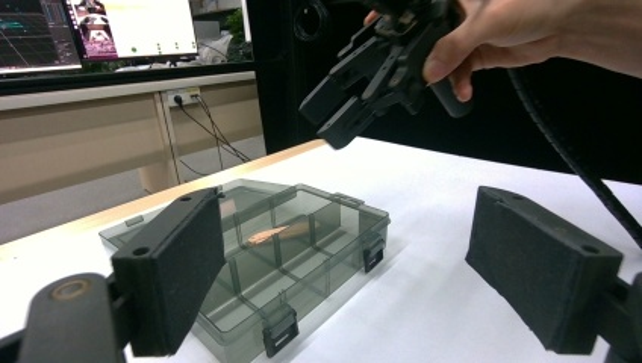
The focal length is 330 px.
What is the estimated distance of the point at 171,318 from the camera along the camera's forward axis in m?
0.066

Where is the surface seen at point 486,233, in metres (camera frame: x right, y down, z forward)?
(0.049, 0.015, 0.097)

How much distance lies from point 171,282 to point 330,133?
198 mm

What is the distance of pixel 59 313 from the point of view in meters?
0.051

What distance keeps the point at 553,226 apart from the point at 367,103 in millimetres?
182

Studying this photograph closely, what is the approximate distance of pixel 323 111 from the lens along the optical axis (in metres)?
0.305

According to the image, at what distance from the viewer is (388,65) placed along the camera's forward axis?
241 millimetres

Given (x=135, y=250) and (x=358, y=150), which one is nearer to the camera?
(x=135, y=250)

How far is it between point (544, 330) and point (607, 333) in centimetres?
1.2

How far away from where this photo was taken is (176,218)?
0.074m

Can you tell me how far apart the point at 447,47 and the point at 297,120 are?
3.223 ft

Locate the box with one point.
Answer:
(356, 217)

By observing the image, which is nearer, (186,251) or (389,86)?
(186,251)

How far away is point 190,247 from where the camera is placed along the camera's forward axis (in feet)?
0.242

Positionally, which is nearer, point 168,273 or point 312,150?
point 168,273

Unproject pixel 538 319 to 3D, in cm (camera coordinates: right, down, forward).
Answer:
(5.2, 3.3, 7.8)

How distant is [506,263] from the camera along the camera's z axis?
89 mm

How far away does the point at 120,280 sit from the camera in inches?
2.40
